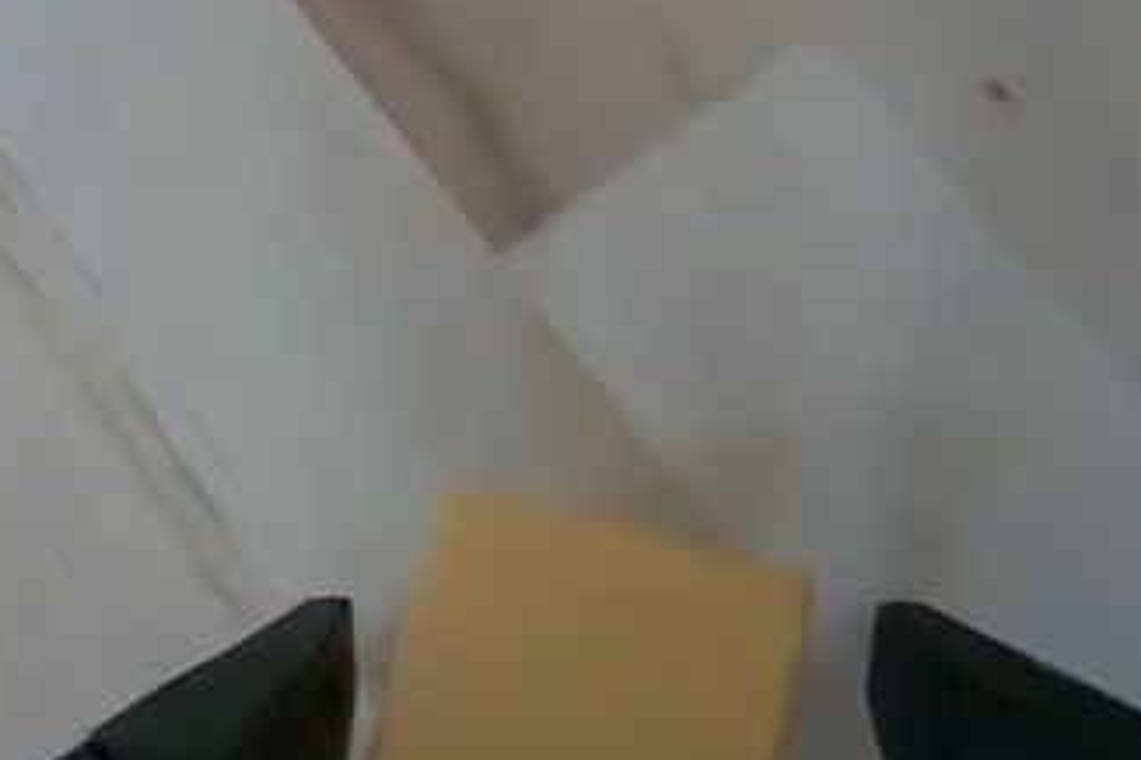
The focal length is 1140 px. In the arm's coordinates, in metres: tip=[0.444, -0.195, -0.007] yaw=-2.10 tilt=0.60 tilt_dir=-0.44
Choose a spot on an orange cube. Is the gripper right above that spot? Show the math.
Orange cube: pixel (575, 737)
Where the gripper would land: (635, 660)
Gap right in the picture ~ -0.006 m
Gap up in the picture ~ -0.008 m
Picture right, in the arm's axes = (cos(yaw), sin(yaw)) = (cos(-2.10), sin(-2.10)) = (-0.505, -0.863)
Picture up, in the arm's axes = (-sin(yaw), cos(yaw)) = (0.863, -0.505)
Move = gap right * picture right + gap up * picture up = -0.006 * (-0.505, -0.863) + (-0.008) * (0.863, -0.505) = (-0.004, 0.009) m
Goal = tip + move = (0.444, -0.195) + (-0.004, 0.009) = (0.440, -0.186) m
Length of the move = sqrt((-0.004)**2 + 0.009**2) = 0.010 m
Lined up (within 0.02 m)? 0.010 < 0.02, so yes
